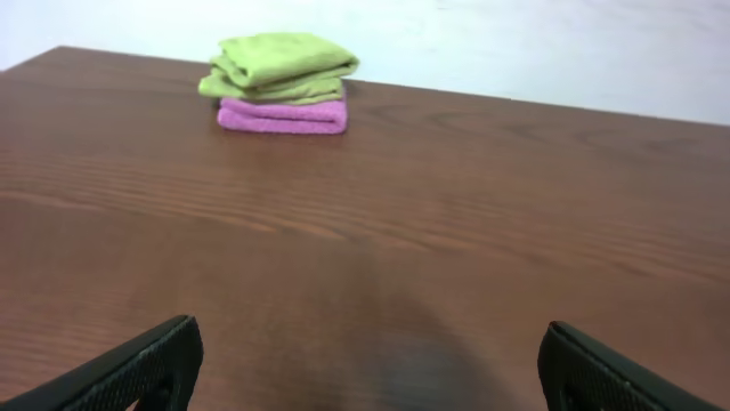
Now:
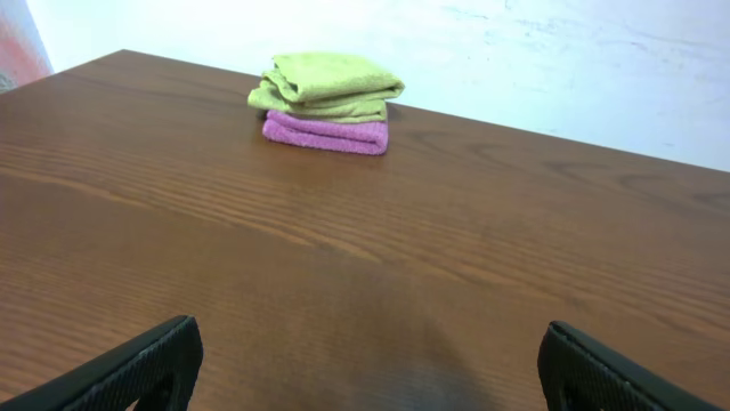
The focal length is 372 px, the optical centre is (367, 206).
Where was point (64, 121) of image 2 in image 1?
[0, 128]
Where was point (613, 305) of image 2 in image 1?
[572, 257]
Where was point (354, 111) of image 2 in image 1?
[309, 91]
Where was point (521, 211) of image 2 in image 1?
[483, 176]
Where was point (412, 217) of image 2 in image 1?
[375, 193]
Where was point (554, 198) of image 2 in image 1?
[514, 160]
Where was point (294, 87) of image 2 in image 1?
[244, 71]
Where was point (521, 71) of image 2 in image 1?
[475, 36]
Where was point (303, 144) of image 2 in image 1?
[261, 130]
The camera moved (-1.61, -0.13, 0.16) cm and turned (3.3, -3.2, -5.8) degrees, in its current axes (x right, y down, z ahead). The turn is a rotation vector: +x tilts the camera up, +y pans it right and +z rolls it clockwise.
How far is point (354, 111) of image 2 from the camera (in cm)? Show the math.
Same point in image 1: (309, 91)
Lens distortion: small
With the camera's turn undone = (309, 91) rotated by (-3.3, 3.2, 5.8) degrees = (341, 111)
Shift in x = 341 - 354 = -13 px
Pixels from centre = 341 - 367 = -26 px
Depth = (focal length * move right - pixels from centre * move ahead) / shift = (372 * (-1.61) - (-26) * 0.16) / (-13) = (-598.92 - (-4.16)) / (-13) = -594.76 / (-13) = 45.8 cm
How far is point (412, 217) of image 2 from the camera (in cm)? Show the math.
Same point in image 1: (375, 193)
Lens distortion: small
With the camera's turn undone = (375, 193) rotated by (-3.3, 3.2, 5.8) degrees = (396, 216)
Shift in x = 396 - 412 = -16 px
Pixels from centre = 396 - 367 = 29 px
Depth = (focal length * move right - pixels from centre * move ahead) / shift = (372 * (-1.61) - 29 * 0.16) / (-16) = (-598.92 - 4.64) / (-16) = -603.56 / (-16) = 37.7 cm
